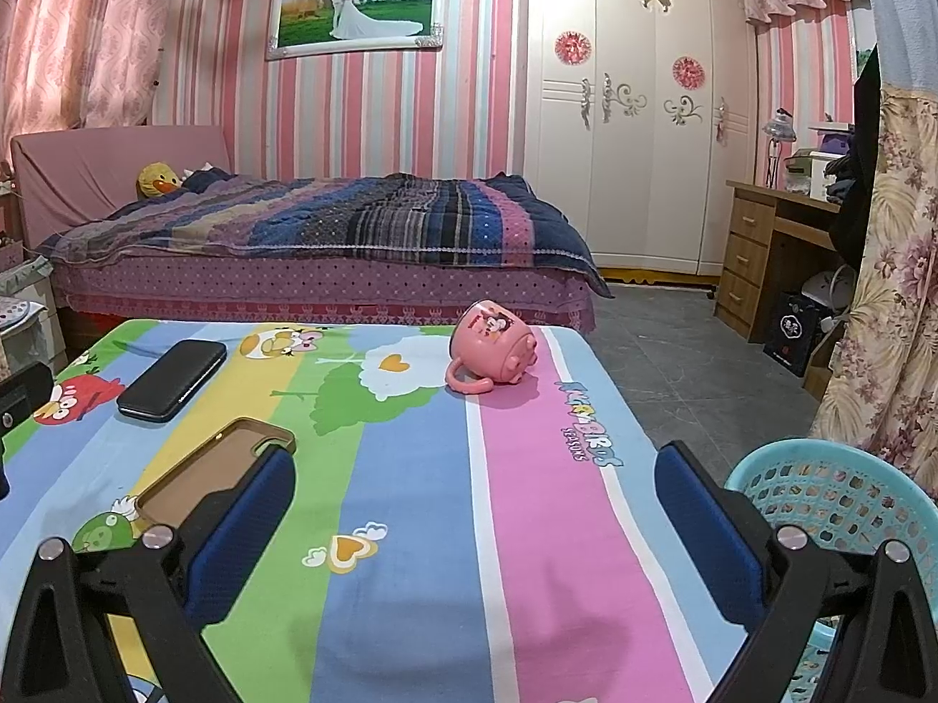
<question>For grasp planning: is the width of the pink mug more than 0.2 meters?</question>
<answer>No</answer>
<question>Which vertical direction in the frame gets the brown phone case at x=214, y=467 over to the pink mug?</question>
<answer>Up</answer>
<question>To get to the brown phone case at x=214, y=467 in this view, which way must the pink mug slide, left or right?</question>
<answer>Left</answer>
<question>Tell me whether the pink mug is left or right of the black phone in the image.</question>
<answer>Right</answer>
